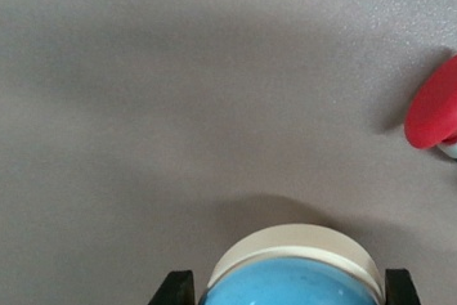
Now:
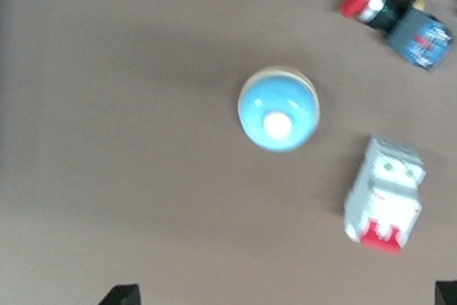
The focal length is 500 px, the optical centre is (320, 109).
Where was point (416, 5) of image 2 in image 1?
out of view
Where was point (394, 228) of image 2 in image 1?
out of view
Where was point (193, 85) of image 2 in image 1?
[80, 277]
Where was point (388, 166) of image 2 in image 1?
out of view
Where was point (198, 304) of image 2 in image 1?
out of view
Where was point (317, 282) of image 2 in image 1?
out of view
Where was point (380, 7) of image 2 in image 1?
out of view
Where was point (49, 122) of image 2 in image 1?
out of view
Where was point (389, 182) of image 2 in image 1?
out of view
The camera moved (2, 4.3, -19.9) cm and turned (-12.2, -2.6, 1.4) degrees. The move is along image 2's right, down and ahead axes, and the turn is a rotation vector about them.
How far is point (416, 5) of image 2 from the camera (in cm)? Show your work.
Same point in image 1: out of view, so can't triangulate
Estimated depth ~ 34.8 cm
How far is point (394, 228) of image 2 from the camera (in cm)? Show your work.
Same point in image 1: out of view, so can't triangulate
Estimated depth ~ 36.8 cm
